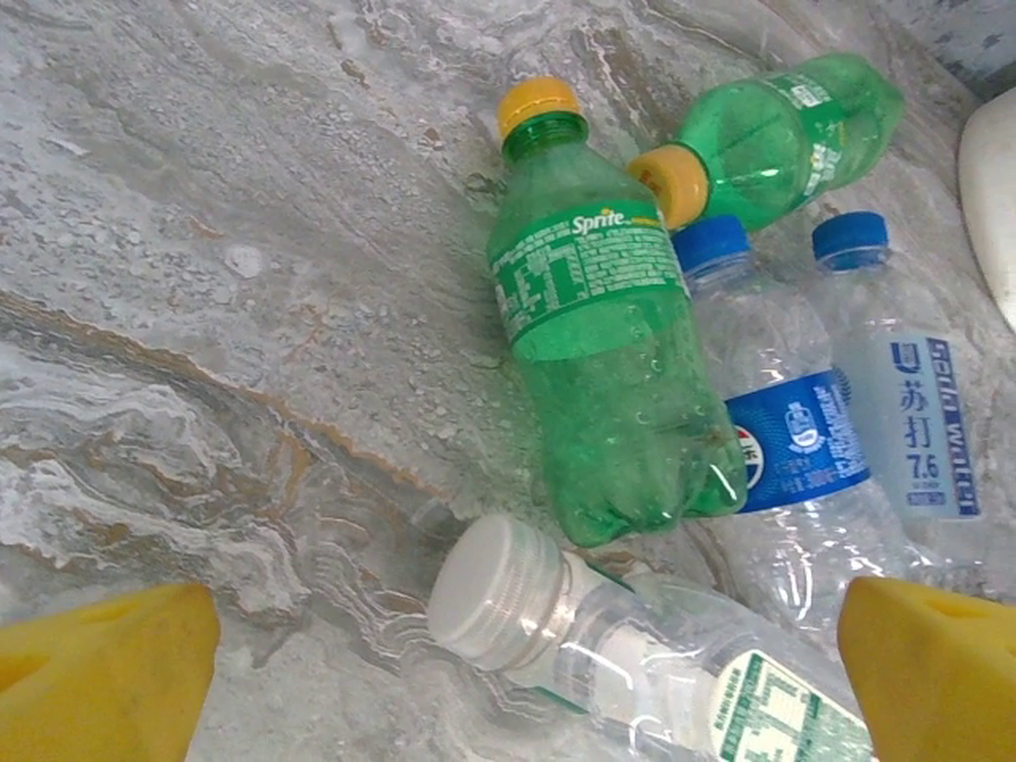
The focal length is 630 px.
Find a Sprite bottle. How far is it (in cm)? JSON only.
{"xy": [611, 365], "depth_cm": 18.1}
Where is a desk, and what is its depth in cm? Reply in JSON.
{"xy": [191, 318], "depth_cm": 17.7}
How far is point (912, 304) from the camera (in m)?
0.262
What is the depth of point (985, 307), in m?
0.416
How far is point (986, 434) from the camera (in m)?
0.383
